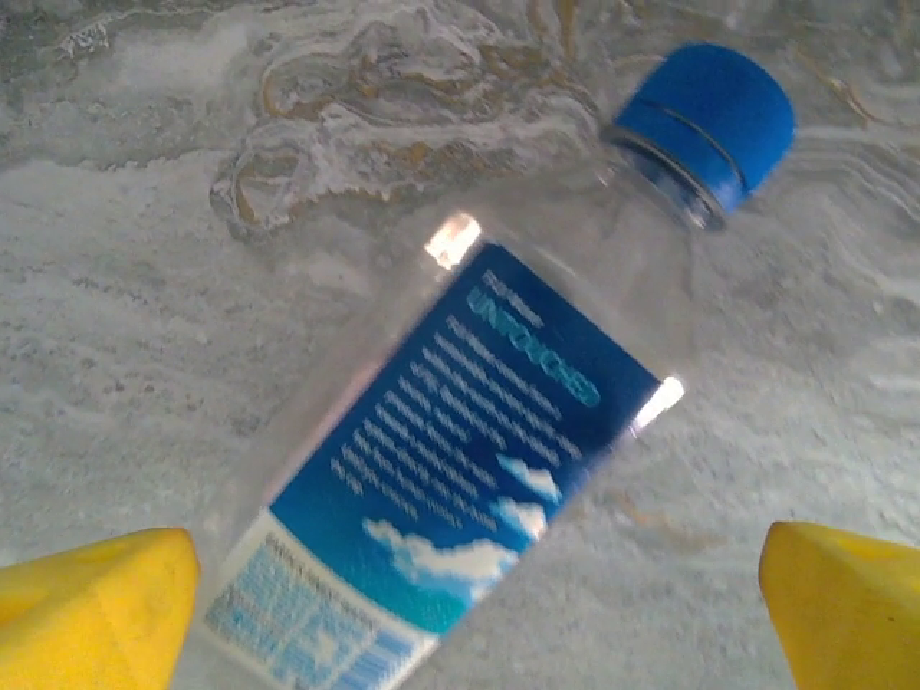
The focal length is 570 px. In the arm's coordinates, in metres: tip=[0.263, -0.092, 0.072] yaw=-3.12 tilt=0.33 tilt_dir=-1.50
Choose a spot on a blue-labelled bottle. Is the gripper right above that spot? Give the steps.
Blue-labelled bottle: at (525, 341)
Where the gripper would land: (475, 546)
Offset right in the image ≈ 0.009 m
Offset up in the image ≈ 0.036 m
Image right, in the arm's axes = (cos(yaw), sin(yaw)) = (cos(-3.12), sin(-3.12)) = (-1.000, -0.022)
Image up, in the arm's axes = (-sin(yaw), cos(yaw)) = (0.022, -1.000)
Move = offset right · image right + offset up · image up = 0.009 · (-1.000, -0.022) + 0.036 · (0.022, -1.000) = (-0.008, -0.036) m
Goal = tip + move = (0.263, -0.092) + (-0.008, -0.036) = (0.255, -0.128) m
Length of the move = √((-0.008)² + (-0.036)²) = 0.037 m
Lined up (within 0.02 m)? 0.037 ≥ 0.02, so no
